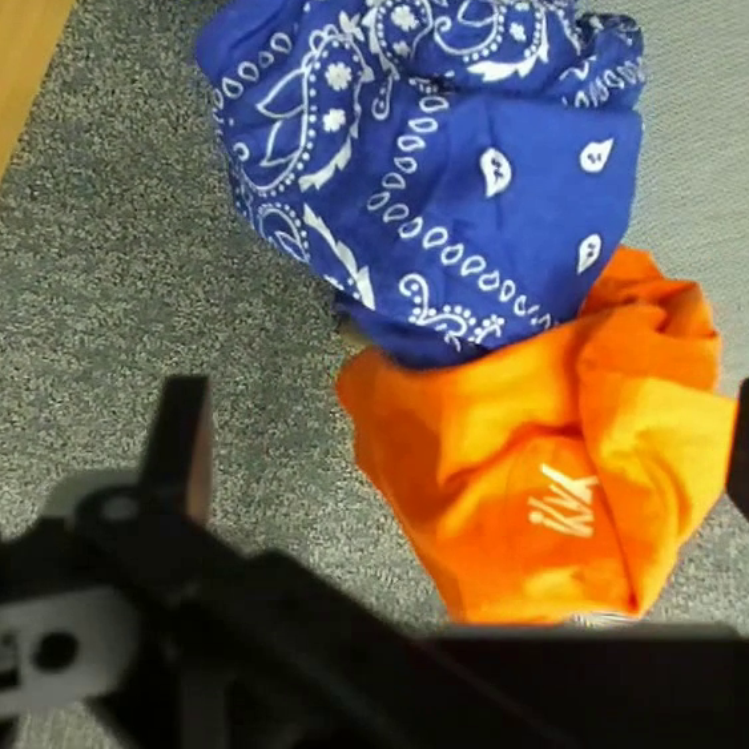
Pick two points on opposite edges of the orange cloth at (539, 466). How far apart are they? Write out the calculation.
Physical span ≈ 15.4 cm
Endpoints: (401, 522), (719, 396)
Span in pixels = √((719 − 401)² + (522 − 396)²) = 342 px
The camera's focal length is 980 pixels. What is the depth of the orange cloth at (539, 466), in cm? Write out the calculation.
Distance = focal length × physical span / span in pixels = 980 × 15.4 / 342 = 44.1 cm
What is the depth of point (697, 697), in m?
0.09
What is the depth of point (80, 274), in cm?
121.3
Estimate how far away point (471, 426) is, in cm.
40.6
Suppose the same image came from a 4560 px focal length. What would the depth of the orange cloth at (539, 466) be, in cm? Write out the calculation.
Distance = focal length × physical span / span in pixels = 4560 × 15.4 / 342 = 205.3 cm
